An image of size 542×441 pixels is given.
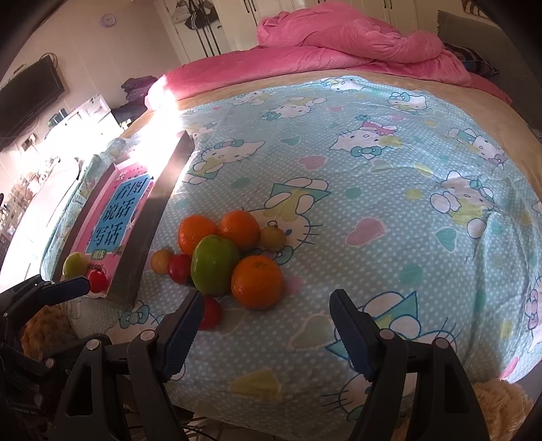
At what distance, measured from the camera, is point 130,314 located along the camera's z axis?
0.591 feet

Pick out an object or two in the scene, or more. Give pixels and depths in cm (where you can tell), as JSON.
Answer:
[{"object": "TV", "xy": [30, 92]}, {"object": "green fruit", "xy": [214, 264], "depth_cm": 15.4}]

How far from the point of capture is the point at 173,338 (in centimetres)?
7.3

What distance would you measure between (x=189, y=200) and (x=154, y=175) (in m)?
0.125

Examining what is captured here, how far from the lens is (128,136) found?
576mm

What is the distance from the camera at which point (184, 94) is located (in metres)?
0.629

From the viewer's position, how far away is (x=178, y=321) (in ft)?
0.272

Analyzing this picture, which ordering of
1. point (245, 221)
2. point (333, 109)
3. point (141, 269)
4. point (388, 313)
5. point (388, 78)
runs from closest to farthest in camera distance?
point (388, 313) → point (245, 221) → point (141, 269) → point (333, 109) → point (388, 78)

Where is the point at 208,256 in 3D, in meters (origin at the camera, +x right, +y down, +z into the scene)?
(-0.047, 0.015, 0.155)

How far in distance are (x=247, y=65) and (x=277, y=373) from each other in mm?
822

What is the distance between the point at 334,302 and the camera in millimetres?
108

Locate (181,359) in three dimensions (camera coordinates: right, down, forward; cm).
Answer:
(-3.8, 5.4, 7.4)

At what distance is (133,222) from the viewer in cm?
24.9

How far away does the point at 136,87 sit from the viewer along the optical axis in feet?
4.529

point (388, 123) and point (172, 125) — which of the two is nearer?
point (388, 123)

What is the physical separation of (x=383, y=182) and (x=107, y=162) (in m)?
0.647

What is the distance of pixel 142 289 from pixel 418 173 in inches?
13.44
